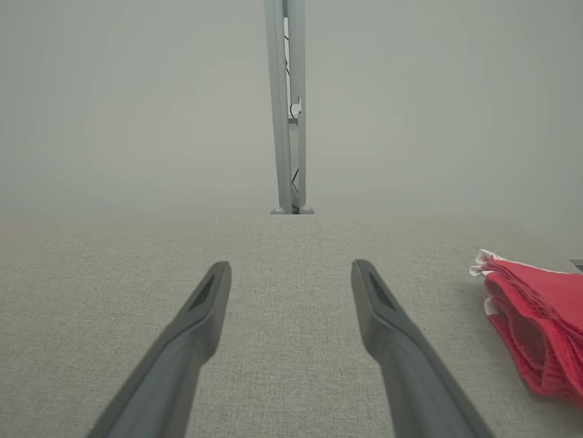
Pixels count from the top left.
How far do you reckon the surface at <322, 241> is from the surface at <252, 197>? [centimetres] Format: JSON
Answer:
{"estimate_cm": 42.3}
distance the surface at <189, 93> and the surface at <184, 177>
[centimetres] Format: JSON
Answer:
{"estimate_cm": 19.9}
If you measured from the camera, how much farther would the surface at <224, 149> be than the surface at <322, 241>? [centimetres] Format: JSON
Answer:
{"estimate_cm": 33.1}
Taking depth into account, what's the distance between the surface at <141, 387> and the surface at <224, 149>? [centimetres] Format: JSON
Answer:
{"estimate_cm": 71.5}
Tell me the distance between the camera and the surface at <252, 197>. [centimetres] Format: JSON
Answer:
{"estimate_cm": 78.9}
